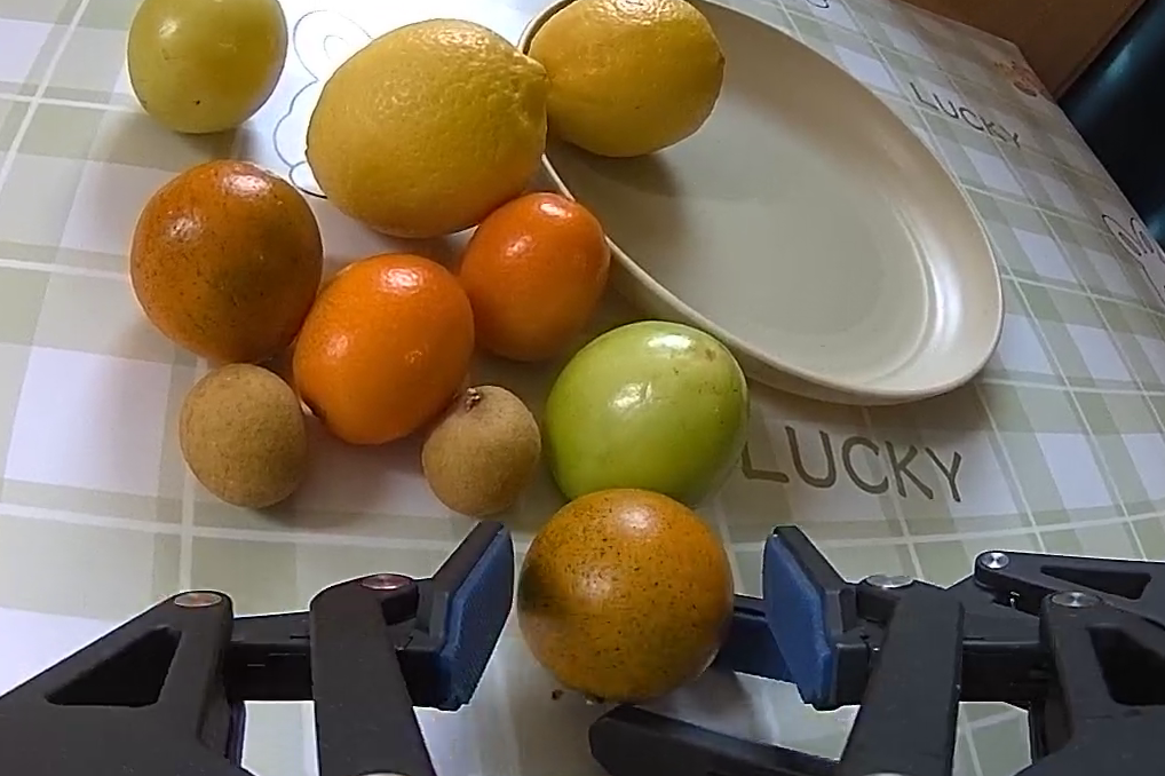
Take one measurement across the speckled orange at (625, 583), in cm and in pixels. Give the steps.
Real span ≈ 3.9 cm
Endpoints: (625, 488), (625, 702)
Span in the image = 702 - 488 = 214 px
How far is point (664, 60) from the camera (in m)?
0.243
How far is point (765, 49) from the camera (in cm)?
34.6
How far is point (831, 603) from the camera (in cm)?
10.9
